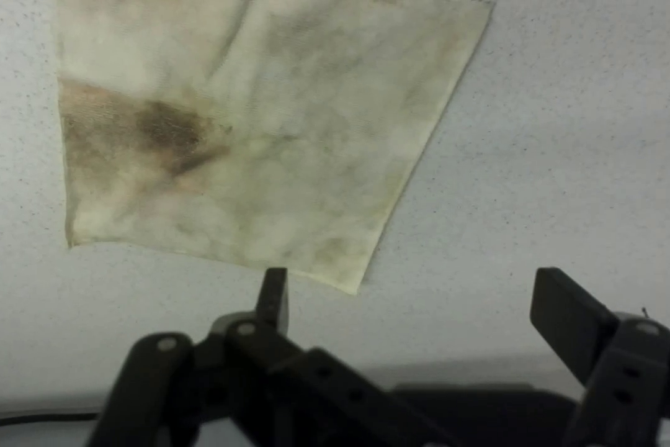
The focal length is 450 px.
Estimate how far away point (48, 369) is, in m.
0.564
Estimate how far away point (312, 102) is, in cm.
36.1
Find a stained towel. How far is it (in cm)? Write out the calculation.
Location: (269, 143)
Endpoints: (63, 147), (424, 147)
Span in the image = 424 - 63 = 361 px
Physical span ≈ 30.1 cm
Distance from the camera = focal length × physical span / span in the image = 450 × 30.1 / 361 = 37.5 cm
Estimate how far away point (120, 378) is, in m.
0.097
